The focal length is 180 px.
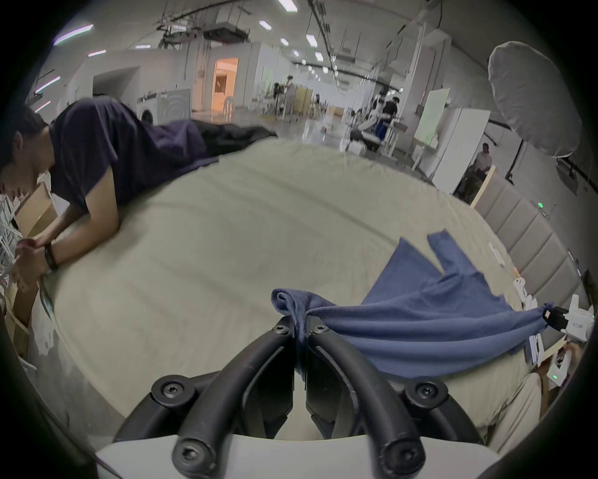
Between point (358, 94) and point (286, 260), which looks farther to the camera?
point (358, 94)

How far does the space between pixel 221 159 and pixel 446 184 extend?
10.956 ft

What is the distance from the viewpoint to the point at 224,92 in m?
4.722

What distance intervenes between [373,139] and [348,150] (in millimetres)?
889

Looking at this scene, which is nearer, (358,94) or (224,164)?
(224,164)

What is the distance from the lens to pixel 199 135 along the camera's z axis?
1.538 feet

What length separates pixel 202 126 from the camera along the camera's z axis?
504 mm

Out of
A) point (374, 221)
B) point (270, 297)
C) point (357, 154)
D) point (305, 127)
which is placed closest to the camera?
point (270, 297)

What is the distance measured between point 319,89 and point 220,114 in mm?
3528

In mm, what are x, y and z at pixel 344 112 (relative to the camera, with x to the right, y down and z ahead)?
(1625, -4631, 5219)

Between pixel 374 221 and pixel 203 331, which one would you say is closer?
pixel 203 331

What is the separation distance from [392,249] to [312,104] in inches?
273.06

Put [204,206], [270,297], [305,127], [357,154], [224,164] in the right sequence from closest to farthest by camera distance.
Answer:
1. [270,297]
2. [204,206]
3. [224,164]
4. [357,154]
5. [305,127]

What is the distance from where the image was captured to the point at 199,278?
22.5 cm

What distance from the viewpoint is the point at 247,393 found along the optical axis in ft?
0.151

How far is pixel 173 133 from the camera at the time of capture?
407mm

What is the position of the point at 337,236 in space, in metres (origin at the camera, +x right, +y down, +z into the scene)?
(0.075, -0.007, 0.347)

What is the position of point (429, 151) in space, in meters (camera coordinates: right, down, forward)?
(2.920, -1.994, 2.963)

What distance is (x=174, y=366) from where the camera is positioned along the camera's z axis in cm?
13.3

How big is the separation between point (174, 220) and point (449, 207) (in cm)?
111.8

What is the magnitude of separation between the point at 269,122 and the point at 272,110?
1.329 meters

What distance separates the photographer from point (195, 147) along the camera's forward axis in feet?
1.509

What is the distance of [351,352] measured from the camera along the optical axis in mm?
65
